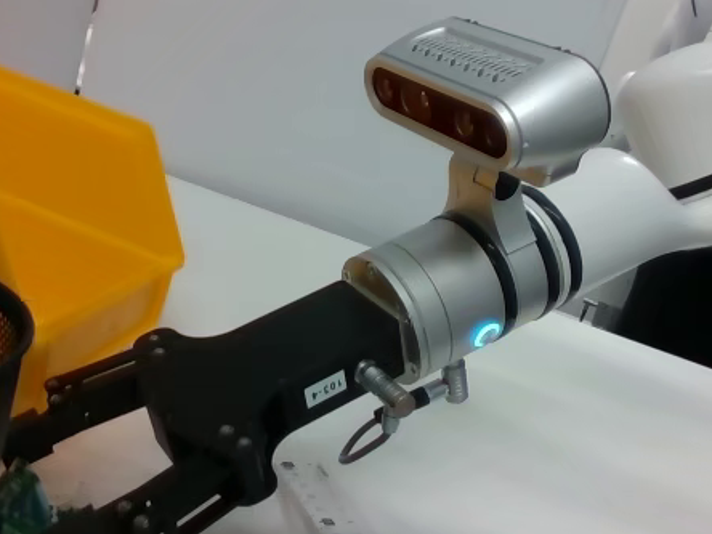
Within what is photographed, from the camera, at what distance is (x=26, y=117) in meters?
0.47

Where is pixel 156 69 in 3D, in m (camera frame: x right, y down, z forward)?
(-0.162, -0.160, 0.791)

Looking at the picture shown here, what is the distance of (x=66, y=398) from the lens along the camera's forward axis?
1.124ft

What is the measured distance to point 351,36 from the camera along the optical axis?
76.6 centimetres

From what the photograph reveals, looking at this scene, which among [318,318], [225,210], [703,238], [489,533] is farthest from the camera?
[225,210]

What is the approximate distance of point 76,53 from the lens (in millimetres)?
786

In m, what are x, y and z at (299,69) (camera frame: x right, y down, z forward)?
(-0.045, -0.157, 0.779)

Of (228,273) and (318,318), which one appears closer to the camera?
(318,318)

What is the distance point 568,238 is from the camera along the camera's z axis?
1.167 feet

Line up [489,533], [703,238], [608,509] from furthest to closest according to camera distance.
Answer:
[608,509]
[489,533]
[703,238]

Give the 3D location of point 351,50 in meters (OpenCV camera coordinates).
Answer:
(-0.003, -0.170, 0.769)

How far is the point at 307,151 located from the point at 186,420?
1.683ft

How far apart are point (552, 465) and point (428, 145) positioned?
12.88 inches

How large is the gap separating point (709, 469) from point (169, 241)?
0.35 m

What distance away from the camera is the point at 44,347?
0.37 metres

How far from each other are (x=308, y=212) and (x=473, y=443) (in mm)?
333

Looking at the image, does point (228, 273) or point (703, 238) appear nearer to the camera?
point (703, 238)

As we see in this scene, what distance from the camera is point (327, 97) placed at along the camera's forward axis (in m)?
0.78

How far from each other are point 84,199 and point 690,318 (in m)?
0.82

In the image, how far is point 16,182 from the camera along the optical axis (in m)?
0.48

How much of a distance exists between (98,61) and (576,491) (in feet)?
1.69

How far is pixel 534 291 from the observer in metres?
0.35

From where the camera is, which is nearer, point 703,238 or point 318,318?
point 318,318
